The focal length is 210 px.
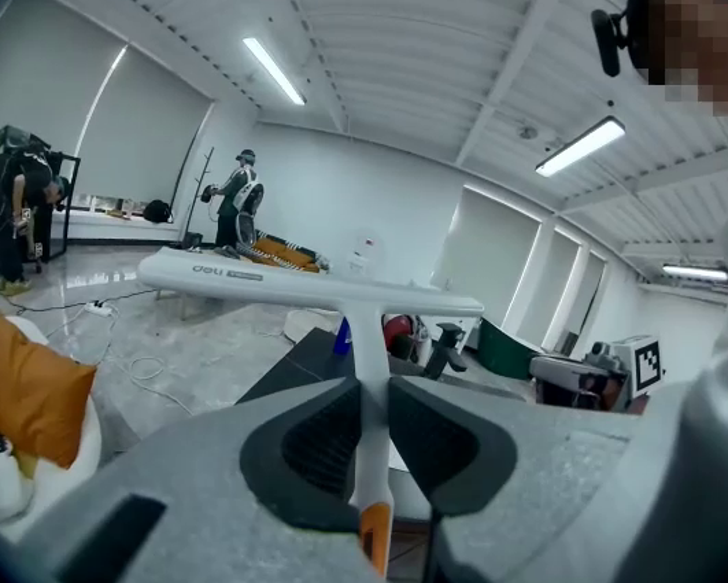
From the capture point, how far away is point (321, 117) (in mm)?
2838

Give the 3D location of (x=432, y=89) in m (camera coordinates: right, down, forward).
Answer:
(0.708, -2.113, 1.543)

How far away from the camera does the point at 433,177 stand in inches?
113.69

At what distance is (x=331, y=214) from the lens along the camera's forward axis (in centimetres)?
325.0

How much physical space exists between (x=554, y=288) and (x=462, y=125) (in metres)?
3.209

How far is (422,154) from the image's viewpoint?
2686 mm

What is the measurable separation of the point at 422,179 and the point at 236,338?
323.8 cm

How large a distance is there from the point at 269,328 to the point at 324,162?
2824mm

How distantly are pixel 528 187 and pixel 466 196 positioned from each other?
3.349 feet

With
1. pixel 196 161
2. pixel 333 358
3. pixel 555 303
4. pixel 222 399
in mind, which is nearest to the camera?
pixel 333 358

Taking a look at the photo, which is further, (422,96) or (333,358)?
(422,96)

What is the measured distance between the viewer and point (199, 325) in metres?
1.531

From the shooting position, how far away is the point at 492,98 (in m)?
1.179

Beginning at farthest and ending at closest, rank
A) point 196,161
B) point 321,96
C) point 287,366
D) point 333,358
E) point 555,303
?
point 555,303 → point 196,161 → point 321,96 → point 333,358 → point 287,366

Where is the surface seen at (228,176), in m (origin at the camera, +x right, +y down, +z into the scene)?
(-2.703, -2.221, 3.329)

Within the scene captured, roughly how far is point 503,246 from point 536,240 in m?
0.688

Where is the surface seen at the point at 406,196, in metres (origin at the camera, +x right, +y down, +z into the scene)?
(0.663, -1.485, 3.010)

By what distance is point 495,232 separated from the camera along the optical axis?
2.968m

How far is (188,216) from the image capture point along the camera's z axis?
9.768 ft

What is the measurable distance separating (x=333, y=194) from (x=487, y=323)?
10.279 ft

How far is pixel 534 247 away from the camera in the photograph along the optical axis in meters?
2.911

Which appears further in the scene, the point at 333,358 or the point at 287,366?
the point at 333,358

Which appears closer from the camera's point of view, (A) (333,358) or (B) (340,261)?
(A) (333,358)
